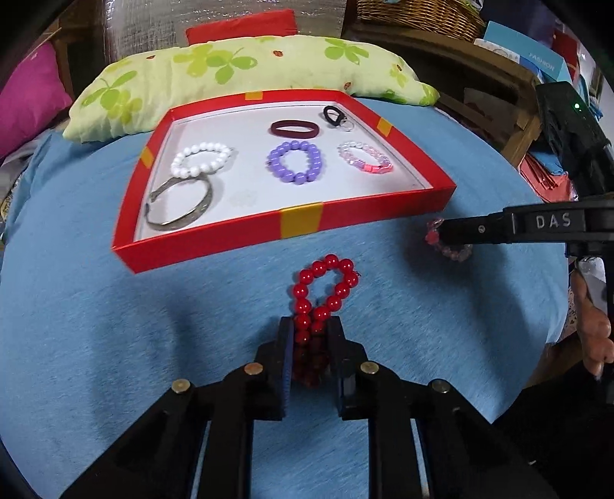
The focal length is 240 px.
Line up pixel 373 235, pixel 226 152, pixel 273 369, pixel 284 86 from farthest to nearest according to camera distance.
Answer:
pixel 284 86 → pixel 226 152 → pixel 373 235 → pixel 273 369

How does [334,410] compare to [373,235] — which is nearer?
[334,410]

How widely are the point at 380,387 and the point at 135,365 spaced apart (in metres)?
0.130

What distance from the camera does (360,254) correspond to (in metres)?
0.156

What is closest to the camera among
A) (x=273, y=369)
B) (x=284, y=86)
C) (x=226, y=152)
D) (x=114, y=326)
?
(x=273, y=369)

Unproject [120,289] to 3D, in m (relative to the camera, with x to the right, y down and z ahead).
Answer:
(-0.129, 0.018, 0.125)

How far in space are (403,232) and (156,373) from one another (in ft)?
0.633

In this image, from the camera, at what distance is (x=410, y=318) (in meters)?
0.133

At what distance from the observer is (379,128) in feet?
0.795

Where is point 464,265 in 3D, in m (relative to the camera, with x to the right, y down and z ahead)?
(0.128, 0.002, 0.160)

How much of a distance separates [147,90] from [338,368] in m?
0.439

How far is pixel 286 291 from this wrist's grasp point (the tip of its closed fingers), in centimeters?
2.3

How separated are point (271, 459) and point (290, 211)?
0.445 ft

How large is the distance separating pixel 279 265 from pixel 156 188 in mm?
145

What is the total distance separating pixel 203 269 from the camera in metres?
0.140

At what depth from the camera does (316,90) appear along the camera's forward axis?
0.954 ft

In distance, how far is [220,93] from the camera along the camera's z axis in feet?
0.945

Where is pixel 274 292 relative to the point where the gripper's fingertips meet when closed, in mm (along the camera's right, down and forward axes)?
(-19, -18, 6)

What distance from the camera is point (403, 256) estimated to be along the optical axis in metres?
0.158

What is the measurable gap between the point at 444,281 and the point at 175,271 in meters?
0.186

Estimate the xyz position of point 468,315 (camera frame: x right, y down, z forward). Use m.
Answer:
(0.115, 0.037, 0.137)

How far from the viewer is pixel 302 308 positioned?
0.128 m

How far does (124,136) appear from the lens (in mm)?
273

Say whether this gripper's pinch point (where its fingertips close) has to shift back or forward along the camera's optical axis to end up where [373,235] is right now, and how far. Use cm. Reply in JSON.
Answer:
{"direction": "forward", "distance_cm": 3.5}

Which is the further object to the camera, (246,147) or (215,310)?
(246,147)

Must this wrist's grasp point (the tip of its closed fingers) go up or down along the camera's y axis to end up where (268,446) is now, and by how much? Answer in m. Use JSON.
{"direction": "down", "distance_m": 0.057}
